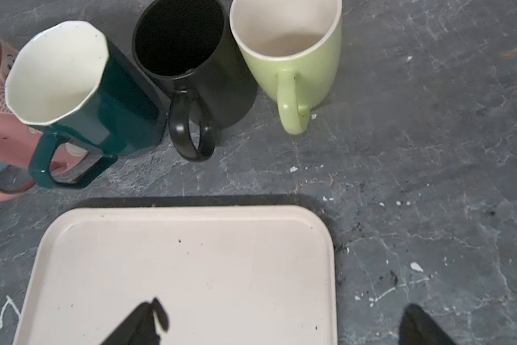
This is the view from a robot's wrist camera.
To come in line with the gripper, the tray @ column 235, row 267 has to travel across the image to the right.
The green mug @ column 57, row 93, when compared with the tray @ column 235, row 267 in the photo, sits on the left.
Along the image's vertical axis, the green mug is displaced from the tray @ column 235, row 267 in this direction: up.
